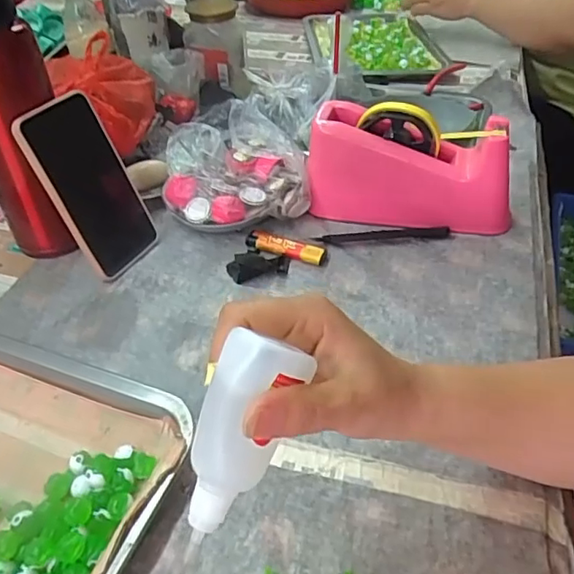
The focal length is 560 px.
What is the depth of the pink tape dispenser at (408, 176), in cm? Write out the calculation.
Edge pixels: (307, 158), (509, 177)
True size ~ 20.5 cm
Size in pixels = sqrt((509 - 307)**2 + (177 - 158)**2) = 203 px
Distance = focal length * true size / size in pixels = 560 * 20.5 / 203 = 56.6 cm
